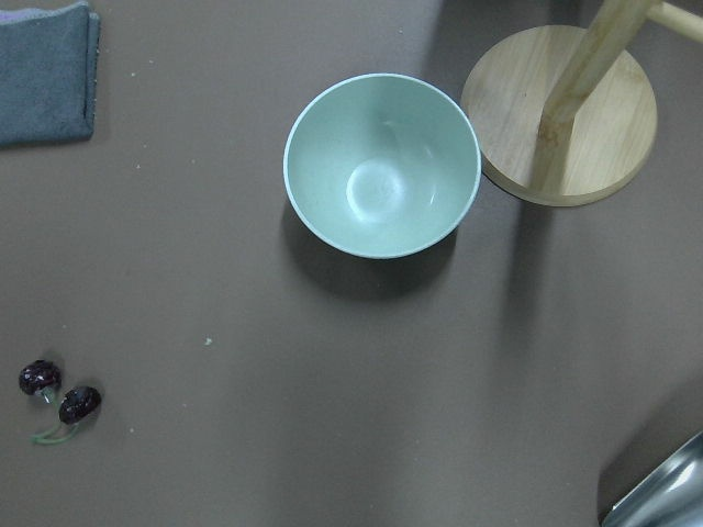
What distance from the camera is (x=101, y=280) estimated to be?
1.304ft

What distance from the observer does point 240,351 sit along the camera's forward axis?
1.243ft

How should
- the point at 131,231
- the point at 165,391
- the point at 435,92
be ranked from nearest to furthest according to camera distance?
the point at 435,92 → the point at 165,391 → the point at 131,231

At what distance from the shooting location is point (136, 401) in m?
0.38

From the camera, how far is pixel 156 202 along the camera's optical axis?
408mm

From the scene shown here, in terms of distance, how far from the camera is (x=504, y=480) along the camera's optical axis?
349 millimetres

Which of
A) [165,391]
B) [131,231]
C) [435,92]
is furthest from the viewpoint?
[131,231]

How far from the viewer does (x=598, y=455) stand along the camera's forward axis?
349 mm

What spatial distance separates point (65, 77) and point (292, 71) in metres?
0.19

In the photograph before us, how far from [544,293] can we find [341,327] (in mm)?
152

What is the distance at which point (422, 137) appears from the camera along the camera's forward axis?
0.38 metres

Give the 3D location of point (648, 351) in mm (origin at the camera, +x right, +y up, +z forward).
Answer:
(210, -64, 361)

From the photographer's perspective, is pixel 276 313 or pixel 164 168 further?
pixel 164 168

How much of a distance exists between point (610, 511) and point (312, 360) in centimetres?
22.2

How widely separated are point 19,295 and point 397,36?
370mm

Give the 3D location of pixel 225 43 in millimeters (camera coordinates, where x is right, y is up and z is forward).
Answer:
(-109, 187, 435)

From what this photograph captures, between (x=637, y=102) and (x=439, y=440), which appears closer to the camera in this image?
(x=439, y=440)

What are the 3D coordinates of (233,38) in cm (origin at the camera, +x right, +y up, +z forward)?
(-10.2, 19.1, 43.5)

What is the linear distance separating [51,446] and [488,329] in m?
0.33

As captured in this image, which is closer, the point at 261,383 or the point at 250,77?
the point at 261,383

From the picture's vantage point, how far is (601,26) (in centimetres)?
28.5

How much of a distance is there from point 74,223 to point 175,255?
0.295ft

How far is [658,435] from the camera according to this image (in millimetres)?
349
